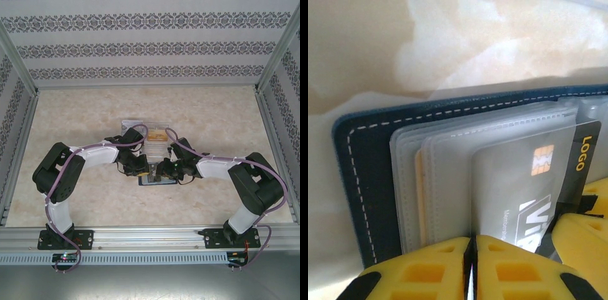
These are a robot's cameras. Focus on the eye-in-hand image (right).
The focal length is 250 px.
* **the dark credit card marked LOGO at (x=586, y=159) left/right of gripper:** right
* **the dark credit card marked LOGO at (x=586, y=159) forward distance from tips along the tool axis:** 1.9 cm
